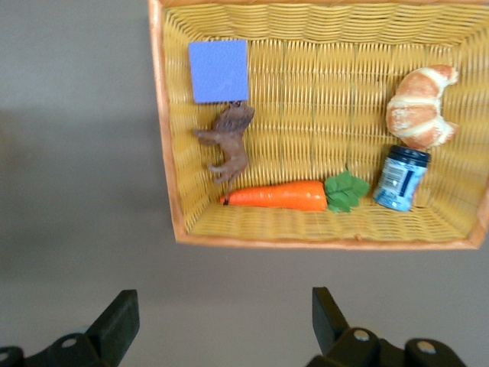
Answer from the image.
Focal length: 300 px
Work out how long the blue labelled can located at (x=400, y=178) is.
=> That's around 3.0 inches.
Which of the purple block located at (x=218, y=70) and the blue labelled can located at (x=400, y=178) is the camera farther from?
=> It would be the blue labelled can.
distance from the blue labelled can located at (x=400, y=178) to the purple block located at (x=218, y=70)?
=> The distance is about 10.0 inches.
